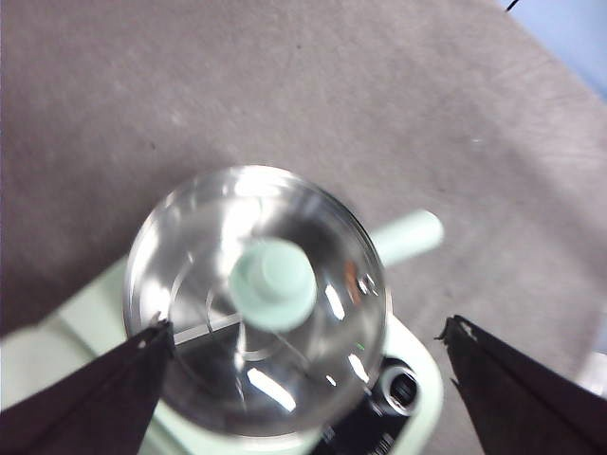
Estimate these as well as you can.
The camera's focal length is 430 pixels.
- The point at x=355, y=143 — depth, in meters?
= 0.498
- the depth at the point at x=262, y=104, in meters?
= 0.478
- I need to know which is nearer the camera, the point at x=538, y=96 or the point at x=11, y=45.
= point at x=11, y=45
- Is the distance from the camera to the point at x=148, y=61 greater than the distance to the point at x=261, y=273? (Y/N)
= Y.
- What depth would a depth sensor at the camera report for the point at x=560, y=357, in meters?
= 0.475
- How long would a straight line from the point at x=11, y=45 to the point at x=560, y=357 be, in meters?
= 0.650
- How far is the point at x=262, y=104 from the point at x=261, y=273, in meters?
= 0.308
